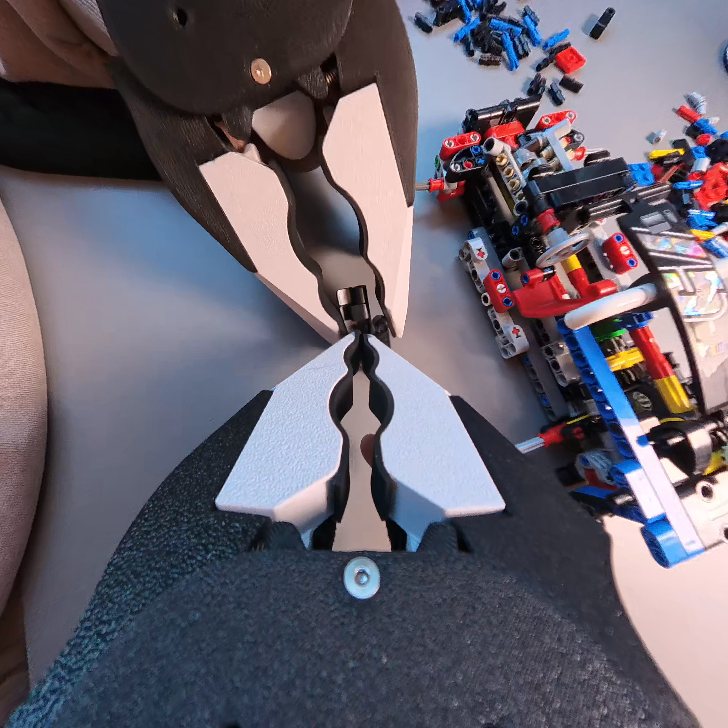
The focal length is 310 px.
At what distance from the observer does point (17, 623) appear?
139mm

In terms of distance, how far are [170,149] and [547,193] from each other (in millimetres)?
157

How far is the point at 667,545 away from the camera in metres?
0.116

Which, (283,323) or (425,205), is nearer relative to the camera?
(283,323)

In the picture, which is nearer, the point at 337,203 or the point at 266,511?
the point at 266,511

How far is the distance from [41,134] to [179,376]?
0.156m

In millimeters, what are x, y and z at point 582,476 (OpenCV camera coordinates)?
(112, 58, 157)

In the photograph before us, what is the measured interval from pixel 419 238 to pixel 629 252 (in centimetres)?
12.0

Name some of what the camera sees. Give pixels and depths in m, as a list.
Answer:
- beige sleeve [19, 374]: 0.145 m

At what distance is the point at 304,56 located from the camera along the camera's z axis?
3.69 inches

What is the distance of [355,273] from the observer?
0.602 ft

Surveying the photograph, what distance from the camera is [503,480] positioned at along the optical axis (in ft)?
0.228

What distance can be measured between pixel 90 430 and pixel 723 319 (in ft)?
0.928

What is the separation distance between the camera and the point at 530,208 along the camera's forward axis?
148 mm

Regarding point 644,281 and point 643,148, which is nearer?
point 644,281

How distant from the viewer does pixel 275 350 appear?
0.171 metres

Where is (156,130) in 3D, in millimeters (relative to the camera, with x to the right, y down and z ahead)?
(-69, -78, 102)

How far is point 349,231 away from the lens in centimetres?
18.9
